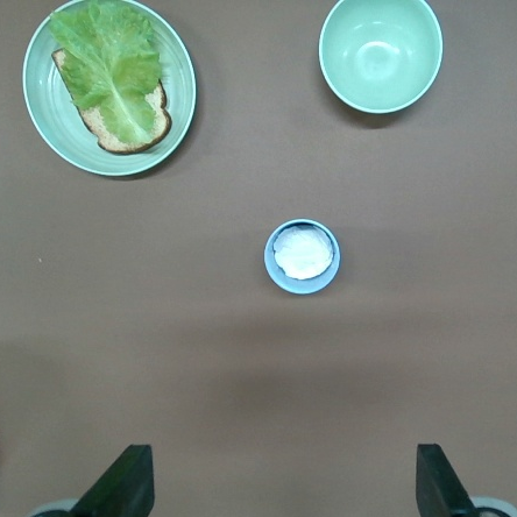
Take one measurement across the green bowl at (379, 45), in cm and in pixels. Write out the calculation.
Physical size ≈ 13.4 cm
Edges: (319, 56), (441, 56)
Size in the image = 441 − 319 = 122 px
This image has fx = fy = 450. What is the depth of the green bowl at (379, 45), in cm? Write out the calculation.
Depth = focal length × physical size / size in the image = 450 × 13.4 / 122 = 49.4 cm
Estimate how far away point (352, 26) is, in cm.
50.8
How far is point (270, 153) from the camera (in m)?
0.555
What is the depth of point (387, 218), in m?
0.568
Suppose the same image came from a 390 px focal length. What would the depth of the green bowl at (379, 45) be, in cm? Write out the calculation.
Depth = focal length × physical size / size in the image = 390 × 13.4 / 122 = 42.8 cm
